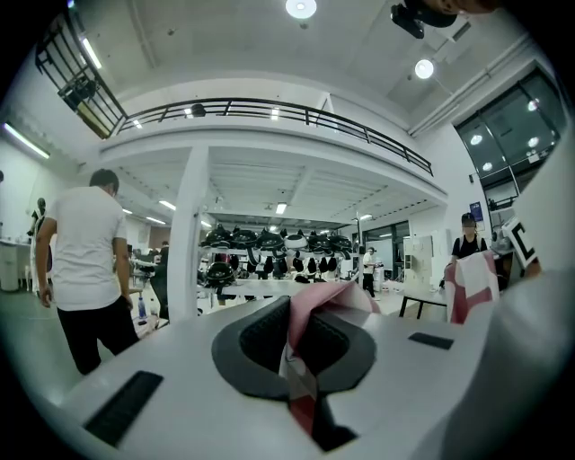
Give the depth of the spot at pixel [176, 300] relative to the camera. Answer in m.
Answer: Roughly 1.032 m.
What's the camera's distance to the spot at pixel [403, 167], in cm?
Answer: Its depth is about 190.1 cm.
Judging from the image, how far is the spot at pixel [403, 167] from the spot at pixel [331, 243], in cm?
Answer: Just about 201.7 cm.
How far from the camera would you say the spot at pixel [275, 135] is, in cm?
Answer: The camera is 155.1 cm from the spot at pixel [275, 135].
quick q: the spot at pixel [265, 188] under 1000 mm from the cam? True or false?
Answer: false
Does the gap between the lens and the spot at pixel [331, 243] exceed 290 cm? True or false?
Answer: false
